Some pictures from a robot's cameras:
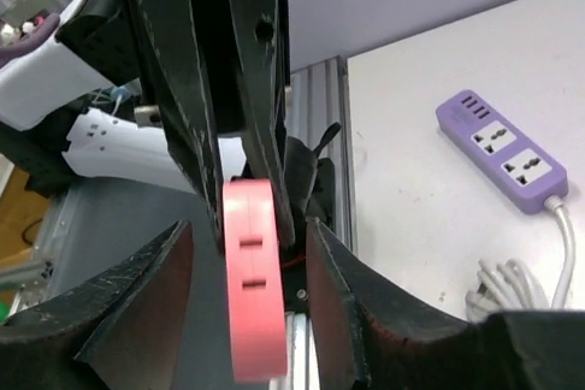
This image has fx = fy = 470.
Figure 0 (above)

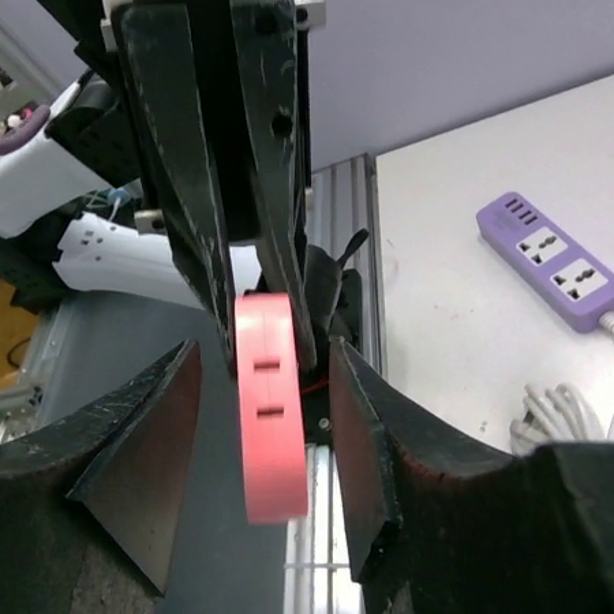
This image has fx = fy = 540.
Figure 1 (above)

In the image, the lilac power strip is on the right.
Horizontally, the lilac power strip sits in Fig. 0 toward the right.
